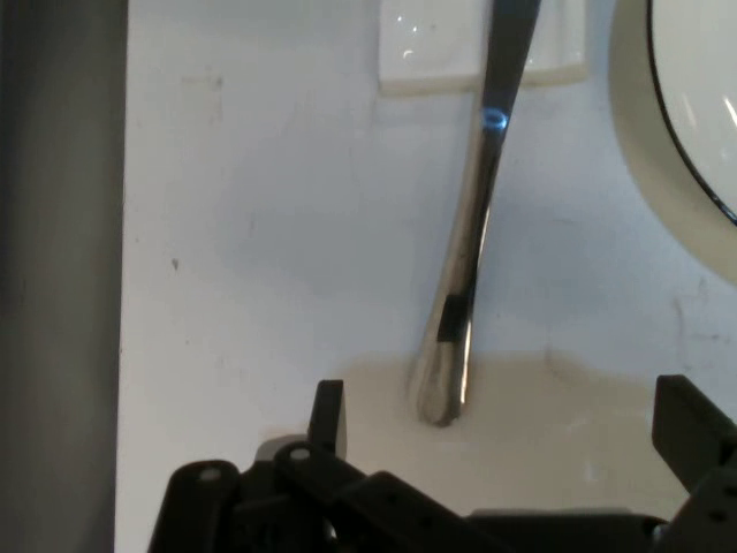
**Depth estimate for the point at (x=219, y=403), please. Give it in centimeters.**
Maybe 29.1 cm.

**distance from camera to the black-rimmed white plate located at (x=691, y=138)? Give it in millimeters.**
216 mm.

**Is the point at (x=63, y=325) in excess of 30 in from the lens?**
No.

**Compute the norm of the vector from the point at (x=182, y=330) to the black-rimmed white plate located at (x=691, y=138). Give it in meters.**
About 0.206 m, straight-line.

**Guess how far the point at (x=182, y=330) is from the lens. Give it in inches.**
Around 11.7 in.

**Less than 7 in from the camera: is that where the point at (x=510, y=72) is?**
No.

